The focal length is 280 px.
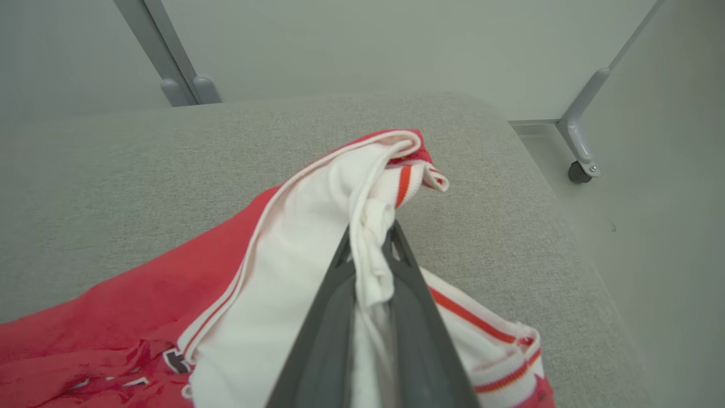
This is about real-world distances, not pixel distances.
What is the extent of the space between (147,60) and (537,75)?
2.804ft

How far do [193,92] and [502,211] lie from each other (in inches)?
26.14

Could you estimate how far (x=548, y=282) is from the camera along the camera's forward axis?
24.4 centimetres

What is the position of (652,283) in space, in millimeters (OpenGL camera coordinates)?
(672, -185, -617)

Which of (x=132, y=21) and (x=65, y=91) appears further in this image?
(x=65, y=91)

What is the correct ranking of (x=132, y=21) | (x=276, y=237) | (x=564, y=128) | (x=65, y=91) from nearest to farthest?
1. (x=276, y=237)
2. (x=132, y=21)
3. (x=65, y=91)
4. (x=564, y=128)

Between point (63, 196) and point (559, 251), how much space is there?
18.71 inches

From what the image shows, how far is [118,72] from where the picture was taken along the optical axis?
1.801 ft

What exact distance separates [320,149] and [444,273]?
177 millimetres

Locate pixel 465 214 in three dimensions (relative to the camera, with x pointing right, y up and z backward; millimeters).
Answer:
(102, -11, -273)

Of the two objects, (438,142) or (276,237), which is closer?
(276,237)

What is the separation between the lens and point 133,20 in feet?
1.574

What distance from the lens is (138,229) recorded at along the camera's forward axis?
0.239 meters

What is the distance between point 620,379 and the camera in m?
0.209

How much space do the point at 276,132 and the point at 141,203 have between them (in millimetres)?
148

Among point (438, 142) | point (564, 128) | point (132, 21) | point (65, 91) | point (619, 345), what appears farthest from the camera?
point (564, 128)

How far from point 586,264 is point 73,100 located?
3.105ft

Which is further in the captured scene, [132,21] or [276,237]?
[132,21]

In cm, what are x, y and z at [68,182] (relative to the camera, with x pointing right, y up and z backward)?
(-28.8, 2.0, -26.3)

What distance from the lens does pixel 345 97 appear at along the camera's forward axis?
0.372 m

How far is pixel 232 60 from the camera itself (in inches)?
22.15

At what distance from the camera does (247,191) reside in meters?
0.267

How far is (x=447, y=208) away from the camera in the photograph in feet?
0.901
